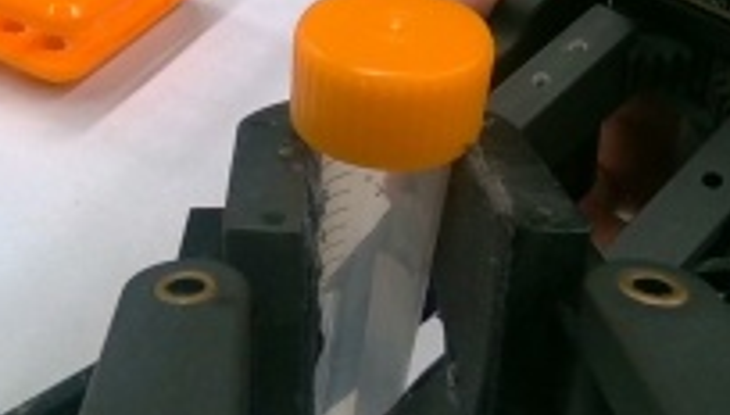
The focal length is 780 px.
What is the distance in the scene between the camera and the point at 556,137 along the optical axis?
151mm

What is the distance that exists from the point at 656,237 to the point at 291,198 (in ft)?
0.218

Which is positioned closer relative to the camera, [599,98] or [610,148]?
[599,98]

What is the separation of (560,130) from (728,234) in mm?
36

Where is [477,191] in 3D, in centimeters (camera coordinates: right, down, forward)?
(1.2, -0.2, 8.3)

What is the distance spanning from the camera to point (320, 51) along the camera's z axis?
80 mm

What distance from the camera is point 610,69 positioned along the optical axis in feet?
0.493

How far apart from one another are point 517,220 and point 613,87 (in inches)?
3.46

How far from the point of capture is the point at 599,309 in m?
0.070

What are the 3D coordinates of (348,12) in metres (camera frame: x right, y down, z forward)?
(-0.002, -0.022, 0.086)

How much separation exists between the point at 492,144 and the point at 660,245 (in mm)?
44

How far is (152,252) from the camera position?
0.282 m

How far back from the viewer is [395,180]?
0.280 ft

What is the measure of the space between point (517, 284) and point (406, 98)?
2.1cm

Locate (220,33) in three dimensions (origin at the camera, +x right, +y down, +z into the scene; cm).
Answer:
(-7.6, -9.0, 39.4)

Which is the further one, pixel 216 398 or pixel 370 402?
pixel 370 402

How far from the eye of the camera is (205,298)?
0.070 m

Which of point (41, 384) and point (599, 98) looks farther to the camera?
point (41, 384)

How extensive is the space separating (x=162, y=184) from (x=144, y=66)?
8.2 centimetres

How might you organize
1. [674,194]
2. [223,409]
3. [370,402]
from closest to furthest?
[223,409] < [370,402] < [674,194]

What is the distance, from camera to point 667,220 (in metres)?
0.124

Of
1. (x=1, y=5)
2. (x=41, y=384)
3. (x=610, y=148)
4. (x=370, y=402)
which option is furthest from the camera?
(x=1, y=5)

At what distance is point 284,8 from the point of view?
16.69 inches
